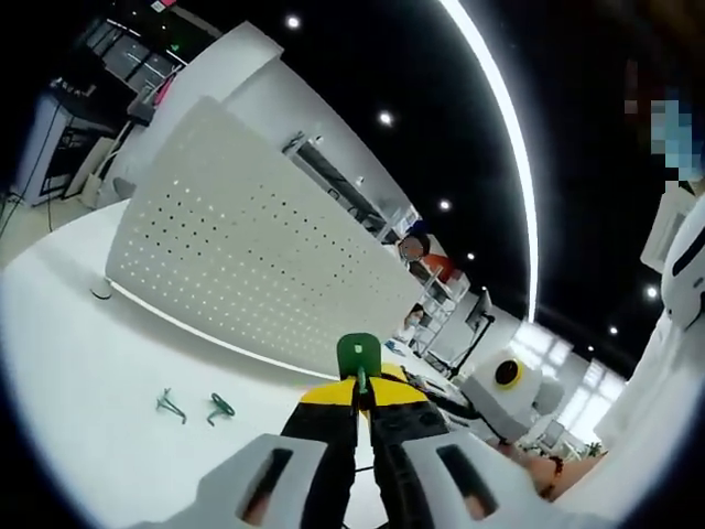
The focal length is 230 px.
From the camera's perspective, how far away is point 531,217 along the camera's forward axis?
1900 mm

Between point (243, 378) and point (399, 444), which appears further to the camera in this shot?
point (243, 378)

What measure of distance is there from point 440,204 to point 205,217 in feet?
13.082

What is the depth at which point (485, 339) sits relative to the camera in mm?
5161

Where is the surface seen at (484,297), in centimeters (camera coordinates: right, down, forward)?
(114.9, 24.9, 190.3)

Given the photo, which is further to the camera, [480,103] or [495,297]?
[495,297]

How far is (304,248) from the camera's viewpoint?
43.3cm

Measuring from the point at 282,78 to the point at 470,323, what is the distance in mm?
3481

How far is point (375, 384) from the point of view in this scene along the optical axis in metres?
0.094

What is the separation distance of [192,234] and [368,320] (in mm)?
457

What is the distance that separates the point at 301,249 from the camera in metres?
0.430

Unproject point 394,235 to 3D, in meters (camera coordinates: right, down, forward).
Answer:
(0.507, -0.480, 3.197)

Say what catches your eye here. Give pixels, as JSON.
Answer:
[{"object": "white table", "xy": [77, 375]}]

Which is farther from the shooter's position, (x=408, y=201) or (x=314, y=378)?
(x=408, y=201)

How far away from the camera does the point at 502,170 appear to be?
7.263ft

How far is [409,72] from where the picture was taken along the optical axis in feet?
5.614

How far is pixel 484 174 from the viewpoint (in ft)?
8.266

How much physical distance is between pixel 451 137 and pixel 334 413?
9.825 feet
